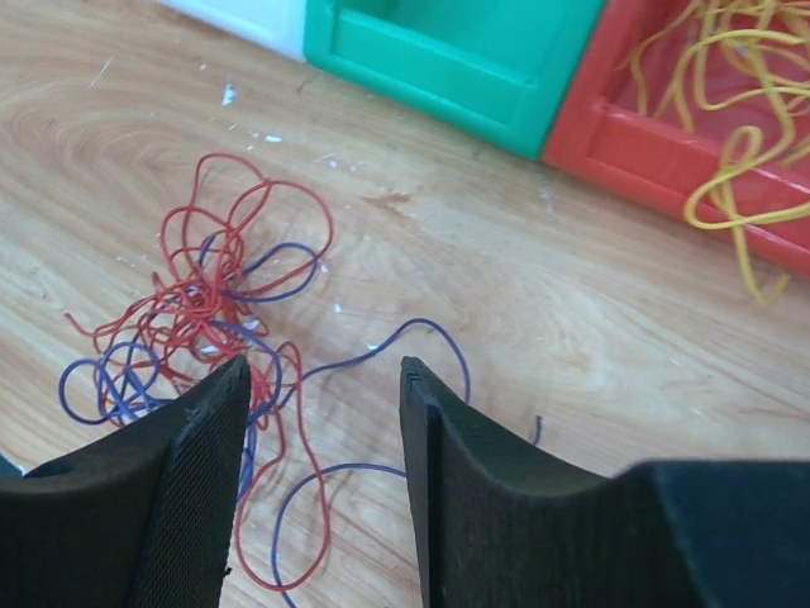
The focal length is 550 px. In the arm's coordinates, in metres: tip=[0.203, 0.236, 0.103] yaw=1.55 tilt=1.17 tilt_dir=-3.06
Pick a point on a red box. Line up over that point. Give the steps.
Red box: pixel (627, 151)
Where the gripper would land: (389, 407)
Error right in the picture ≈ 0.097 m
Error up in the picture ≈ 0.084 m
Picture right, in the arm's axes = (cos(yaw), sin(yaw)) = (cos(1.55), sin(1.55)) = (0.021, 1.000)
Picture up, in the arm's axes = (-sin(yaw), cos(yaw)) = (-1.000, 0.021)
Move = error right · picture right + error up · picture up = 0.097 · (0.021, 1.000) + 0.084 · (-1.000, 0.021) = (-0.082, 0.099) m
Target = tip + move = (0.203, 0.236) + (-0.082, 0.099) = (0.121, 0.335) m
Length of the move = √((-0.082)² + 0.099²) = 0.129 m
Already lined up (within 0.02 m)? 0.129 ≥ 0.02, so no
